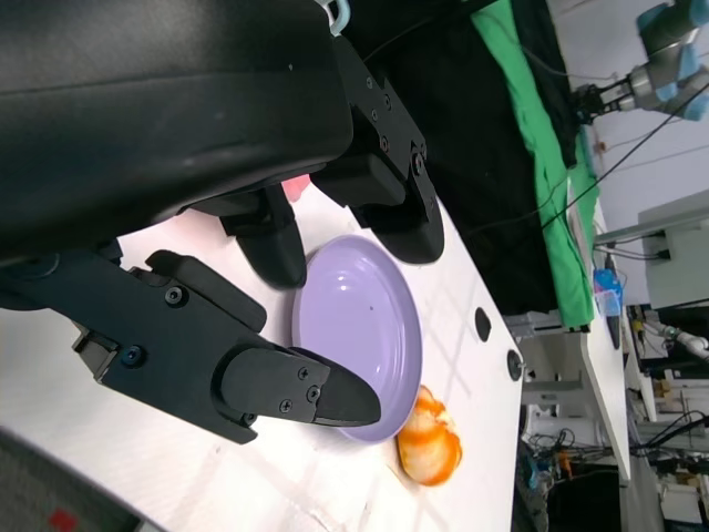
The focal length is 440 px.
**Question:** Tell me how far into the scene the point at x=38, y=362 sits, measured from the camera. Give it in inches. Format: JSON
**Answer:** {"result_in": 9}

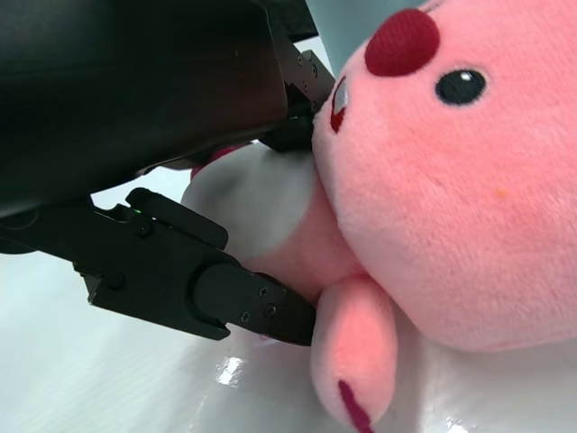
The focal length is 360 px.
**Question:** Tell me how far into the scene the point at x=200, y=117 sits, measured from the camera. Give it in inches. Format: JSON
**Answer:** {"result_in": 3}

